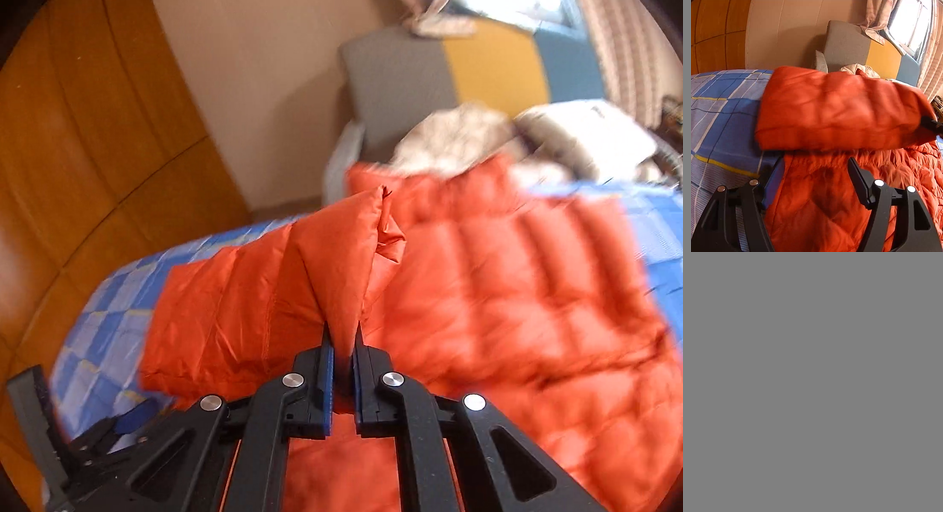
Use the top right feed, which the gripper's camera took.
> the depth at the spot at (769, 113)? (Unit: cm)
About 11.2cm
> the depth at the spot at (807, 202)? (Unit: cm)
About 10.0cm
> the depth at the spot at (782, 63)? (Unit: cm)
About 119.1cm
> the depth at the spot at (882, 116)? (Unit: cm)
About 11.4cm
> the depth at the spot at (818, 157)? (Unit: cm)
About 13.6cm
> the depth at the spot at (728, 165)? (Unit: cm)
About 12.8cm
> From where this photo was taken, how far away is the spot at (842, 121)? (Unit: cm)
About 10.8cm
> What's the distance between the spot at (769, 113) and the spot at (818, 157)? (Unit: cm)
About 7.4cm
